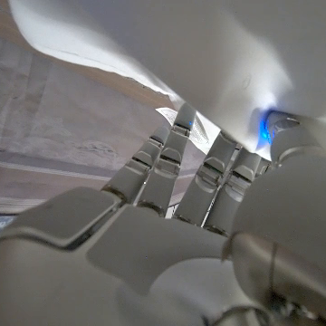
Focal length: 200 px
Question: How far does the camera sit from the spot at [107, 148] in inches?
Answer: 22.3 inches.

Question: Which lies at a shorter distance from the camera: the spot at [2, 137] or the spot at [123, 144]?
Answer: The spot at [2, 137].

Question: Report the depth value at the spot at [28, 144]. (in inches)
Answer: 18.2 inches.

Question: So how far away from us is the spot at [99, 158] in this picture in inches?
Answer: 21.9 inches.

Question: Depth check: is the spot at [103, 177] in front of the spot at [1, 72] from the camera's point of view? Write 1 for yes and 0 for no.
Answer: 0

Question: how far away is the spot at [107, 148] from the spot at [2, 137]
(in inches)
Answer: 8.0 inches.

